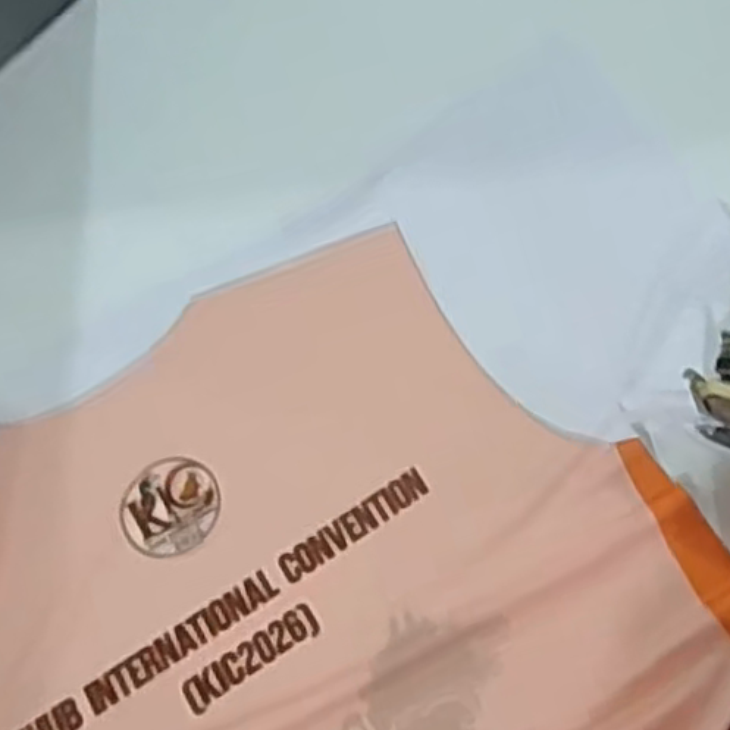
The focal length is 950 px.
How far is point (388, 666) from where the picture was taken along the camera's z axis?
0.631m

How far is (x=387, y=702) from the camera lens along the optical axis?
62.6 cm

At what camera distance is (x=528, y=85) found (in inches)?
32.26

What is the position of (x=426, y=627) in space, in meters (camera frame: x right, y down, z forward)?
(0.042, 0.171, 0.633)

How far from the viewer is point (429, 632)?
0.632 meters

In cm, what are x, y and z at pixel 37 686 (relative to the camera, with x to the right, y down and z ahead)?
(-20.8, 20.8, 67.5)

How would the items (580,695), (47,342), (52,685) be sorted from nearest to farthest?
(580,695)
(52,685)
(47,342)

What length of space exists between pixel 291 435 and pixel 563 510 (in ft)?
0.638

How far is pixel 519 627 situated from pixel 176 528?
243 millimetres

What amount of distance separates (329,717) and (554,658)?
0.483 feet

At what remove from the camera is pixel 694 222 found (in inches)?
27.13

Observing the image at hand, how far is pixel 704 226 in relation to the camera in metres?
0.684

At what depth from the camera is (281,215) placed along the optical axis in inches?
31.74

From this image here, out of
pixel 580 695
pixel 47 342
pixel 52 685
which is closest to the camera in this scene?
pixel 580 695

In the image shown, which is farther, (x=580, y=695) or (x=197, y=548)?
(x=197, y=548)

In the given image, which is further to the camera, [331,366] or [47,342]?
[47,342]

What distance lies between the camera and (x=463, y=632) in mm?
628

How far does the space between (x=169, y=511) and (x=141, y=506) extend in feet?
0.066

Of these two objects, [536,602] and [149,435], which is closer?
[536,602]

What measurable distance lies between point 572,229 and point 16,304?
428mm

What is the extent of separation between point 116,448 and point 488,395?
0.859ft

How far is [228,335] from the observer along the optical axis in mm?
697

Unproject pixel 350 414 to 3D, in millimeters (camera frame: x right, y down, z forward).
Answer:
(-8, 34, 678)
